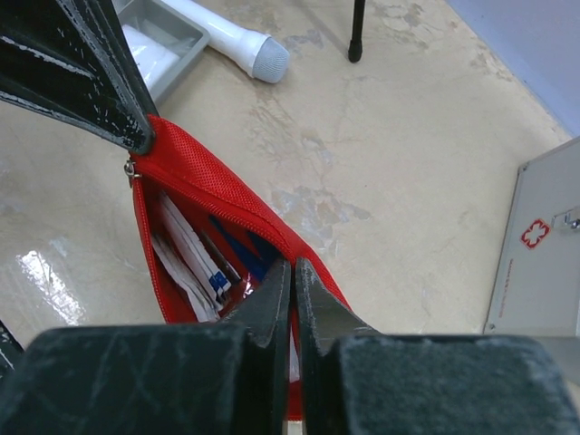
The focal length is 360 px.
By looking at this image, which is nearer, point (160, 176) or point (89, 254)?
point (160, 176)

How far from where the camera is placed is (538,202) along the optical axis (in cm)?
42.5

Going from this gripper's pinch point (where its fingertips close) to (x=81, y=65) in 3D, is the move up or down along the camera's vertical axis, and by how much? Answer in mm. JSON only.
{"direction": "up", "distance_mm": 84}

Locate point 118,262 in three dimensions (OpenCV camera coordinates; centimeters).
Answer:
(-16.8, 3.7, 33.3)

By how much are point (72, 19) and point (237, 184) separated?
90mm

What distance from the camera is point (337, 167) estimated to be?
421 millimetres

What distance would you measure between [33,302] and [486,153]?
54.8cm

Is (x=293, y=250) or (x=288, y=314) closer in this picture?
(x=288, y=314)

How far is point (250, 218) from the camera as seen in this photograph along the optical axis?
14.1cm

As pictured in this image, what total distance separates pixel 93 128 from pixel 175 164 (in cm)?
4.2

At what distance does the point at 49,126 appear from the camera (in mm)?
351

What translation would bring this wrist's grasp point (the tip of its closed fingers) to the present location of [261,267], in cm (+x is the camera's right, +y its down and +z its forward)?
(-1.5, 0.2, 1.0)

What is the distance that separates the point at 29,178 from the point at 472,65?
58.6 cm

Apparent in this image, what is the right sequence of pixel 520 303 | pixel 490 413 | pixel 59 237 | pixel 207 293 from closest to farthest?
pixel 490 413
pixel 207 293
pixel 59 237
pixel 520 303

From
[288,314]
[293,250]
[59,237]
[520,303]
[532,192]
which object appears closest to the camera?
[288,314]

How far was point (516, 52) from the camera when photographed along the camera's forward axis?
1.818ft

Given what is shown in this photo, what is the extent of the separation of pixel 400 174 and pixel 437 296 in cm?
15.2

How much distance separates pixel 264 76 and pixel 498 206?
1.122ft

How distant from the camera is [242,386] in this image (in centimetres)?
4.0

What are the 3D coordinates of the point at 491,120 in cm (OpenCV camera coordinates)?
(27.9, -14.8, 50.7)

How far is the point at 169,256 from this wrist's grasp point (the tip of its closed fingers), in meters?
0.064

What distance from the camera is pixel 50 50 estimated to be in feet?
0.473

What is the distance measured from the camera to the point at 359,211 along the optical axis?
1.351 feet

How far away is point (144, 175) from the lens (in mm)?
166

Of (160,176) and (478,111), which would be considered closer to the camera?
(160,176)

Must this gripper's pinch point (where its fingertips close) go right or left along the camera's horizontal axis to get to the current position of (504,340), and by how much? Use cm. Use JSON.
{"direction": "right", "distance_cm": 2.1}

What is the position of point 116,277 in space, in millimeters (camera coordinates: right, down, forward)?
(-168, 51, 329)
